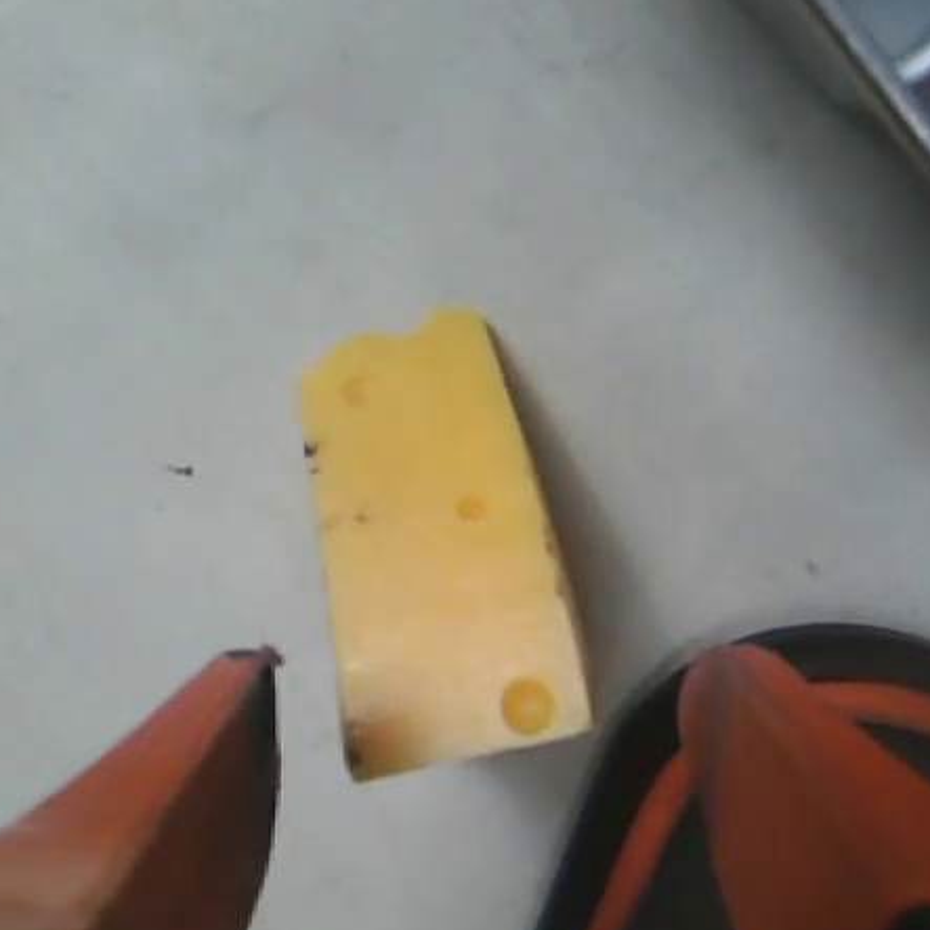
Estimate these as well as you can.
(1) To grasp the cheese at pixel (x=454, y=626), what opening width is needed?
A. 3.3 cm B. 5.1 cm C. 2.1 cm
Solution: A
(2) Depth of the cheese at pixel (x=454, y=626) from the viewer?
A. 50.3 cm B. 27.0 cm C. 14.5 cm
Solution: C
